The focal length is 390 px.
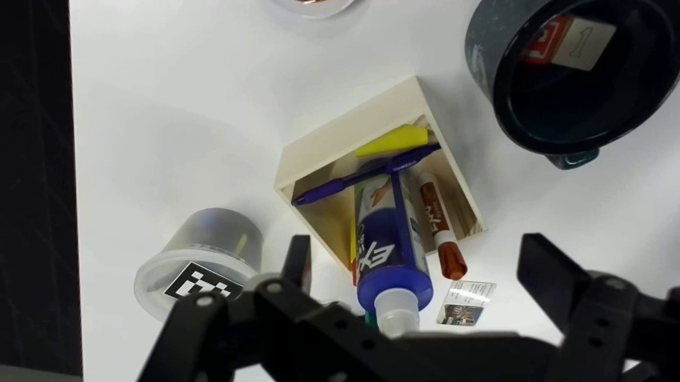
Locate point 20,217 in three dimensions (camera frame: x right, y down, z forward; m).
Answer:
(-1.134, 0.082, 1.373)

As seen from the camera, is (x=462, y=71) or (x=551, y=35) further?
(x=462, y=71)

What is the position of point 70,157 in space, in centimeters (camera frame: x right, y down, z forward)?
(-86.4, -11.5, 123.8)

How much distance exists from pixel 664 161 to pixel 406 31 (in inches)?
10.64

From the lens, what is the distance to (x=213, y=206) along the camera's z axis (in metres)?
0.389

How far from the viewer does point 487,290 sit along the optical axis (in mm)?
464

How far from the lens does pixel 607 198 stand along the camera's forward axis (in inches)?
15.00

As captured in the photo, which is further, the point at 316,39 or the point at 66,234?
the point at 66,234

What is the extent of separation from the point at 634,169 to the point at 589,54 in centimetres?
16.7

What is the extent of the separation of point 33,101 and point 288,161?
1.184 meters

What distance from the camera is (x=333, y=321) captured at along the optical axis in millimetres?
92

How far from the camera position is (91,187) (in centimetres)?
37.5

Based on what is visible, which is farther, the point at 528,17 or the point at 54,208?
the point at 54,208

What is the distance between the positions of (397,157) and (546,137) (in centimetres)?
12.0

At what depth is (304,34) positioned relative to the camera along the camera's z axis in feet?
0.957

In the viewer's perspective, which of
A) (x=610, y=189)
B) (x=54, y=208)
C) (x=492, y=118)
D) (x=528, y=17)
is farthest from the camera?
(x=54, y=208)

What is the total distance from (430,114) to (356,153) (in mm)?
74

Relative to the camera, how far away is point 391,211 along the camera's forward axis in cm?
29.2

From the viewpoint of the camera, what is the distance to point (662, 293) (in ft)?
1.520

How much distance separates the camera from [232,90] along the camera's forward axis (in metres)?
0.318

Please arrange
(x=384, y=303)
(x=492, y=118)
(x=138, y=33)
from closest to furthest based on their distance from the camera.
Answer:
(x=384, y=303) → (x=138, y=33) → (x=492, y=118)

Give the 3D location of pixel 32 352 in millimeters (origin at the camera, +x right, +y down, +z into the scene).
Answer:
(-1488, 761, 1871)

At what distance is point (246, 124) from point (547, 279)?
26.8 centimetres
